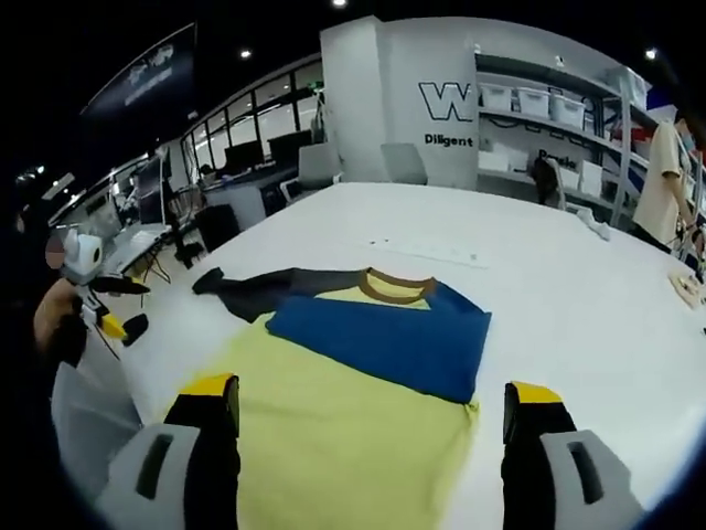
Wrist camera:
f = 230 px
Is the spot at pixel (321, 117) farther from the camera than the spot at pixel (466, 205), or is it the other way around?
spot at pixel (321, 117)
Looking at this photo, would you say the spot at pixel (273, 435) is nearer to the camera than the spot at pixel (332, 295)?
Yes
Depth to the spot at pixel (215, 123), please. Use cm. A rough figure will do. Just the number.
341
